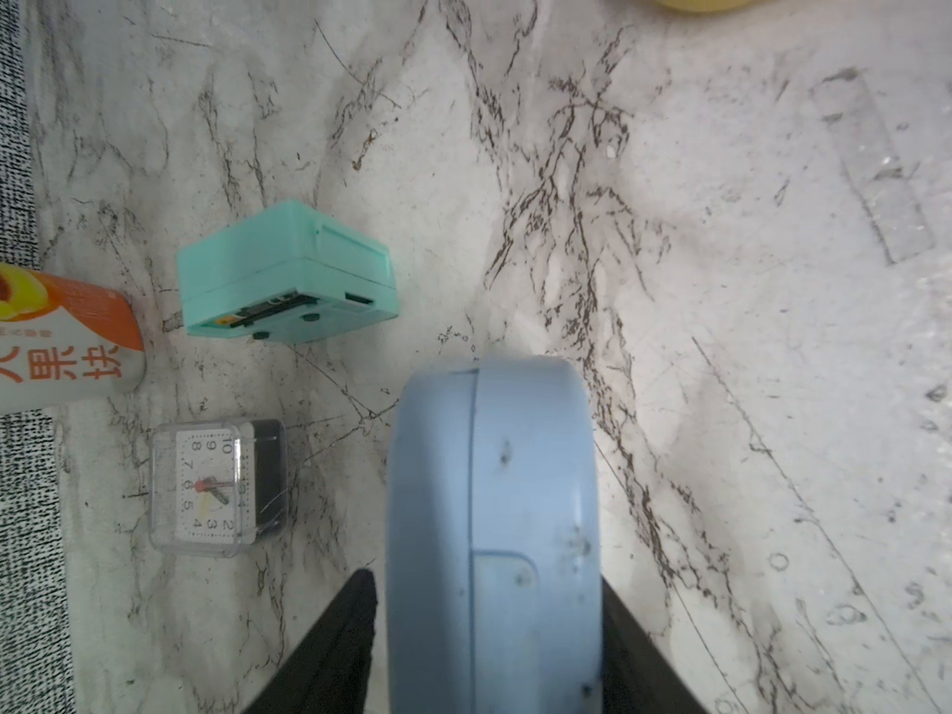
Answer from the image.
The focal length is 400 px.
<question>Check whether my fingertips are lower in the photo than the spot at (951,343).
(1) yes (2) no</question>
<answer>(1)</answer>
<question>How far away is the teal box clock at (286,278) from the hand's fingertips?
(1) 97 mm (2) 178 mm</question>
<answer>(1)</answer>
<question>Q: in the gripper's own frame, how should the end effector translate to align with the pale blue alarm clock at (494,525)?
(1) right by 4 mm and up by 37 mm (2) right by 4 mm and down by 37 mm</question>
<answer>(1)</answer>
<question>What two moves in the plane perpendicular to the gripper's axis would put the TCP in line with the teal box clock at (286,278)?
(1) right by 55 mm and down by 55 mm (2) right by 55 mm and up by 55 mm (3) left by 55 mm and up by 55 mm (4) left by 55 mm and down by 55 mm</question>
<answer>(3)</answer>
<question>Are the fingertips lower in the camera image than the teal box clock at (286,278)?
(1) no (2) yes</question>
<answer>(2)</answer>
